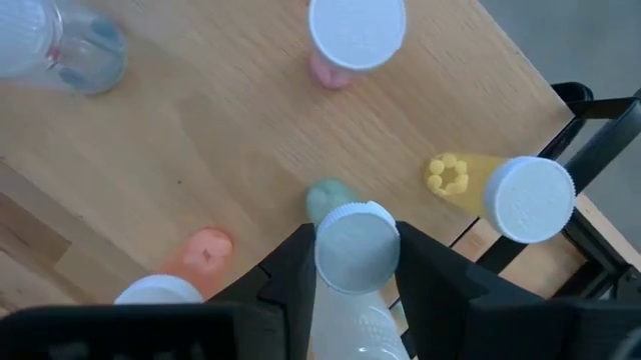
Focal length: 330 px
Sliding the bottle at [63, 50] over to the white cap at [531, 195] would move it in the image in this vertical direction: down.
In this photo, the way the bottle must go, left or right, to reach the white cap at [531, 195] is right.
